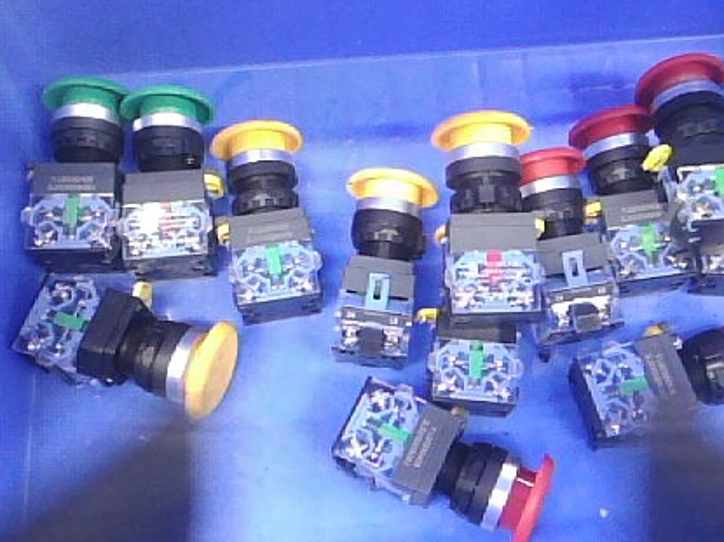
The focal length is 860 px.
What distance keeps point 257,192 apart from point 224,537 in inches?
5.35

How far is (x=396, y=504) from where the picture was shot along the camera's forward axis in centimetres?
34.2

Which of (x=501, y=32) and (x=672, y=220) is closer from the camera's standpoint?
(x=672, y=220)

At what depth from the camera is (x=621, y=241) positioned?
346mm

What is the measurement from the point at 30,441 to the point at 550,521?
8.00 inches

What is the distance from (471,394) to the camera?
330 mm

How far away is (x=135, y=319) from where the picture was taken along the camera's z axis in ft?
1.10

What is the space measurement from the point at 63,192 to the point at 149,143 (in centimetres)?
3.8

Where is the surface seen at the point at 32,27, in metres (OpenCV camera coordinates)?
(-0.131, -0.098, 0.351)

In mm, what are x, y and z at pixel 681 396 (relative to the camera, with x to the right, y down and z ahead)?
(121, 48, 323)

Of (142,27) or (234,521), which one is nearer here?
(234,521)

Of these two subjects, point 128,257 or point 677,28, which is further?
point 677,28

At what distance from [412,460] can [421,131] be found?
15.3 centimetres

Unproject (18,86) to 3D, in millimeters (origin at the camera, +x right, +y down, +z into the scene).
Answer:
(-137, -74, 354)

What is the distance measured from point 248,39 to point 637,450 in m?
0.24

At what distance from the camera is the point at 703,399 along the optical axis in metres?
0.33

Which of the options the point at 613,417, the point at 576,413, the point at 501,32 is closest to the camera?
the point at 613,417

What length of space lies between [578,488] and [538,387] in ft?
0.14

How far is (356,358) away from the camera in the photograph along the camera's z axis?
0.34m

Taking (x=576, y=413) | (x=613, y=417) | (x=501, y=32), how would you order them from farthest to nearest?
(x=501, y=32) → (x=576, y=413) → (x=613, y=417)

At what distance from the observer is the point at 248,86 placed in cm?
39.9

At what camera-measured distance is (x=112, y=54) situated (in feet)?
1.25

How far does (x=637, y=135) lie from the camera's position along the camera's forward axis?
35.7 cm
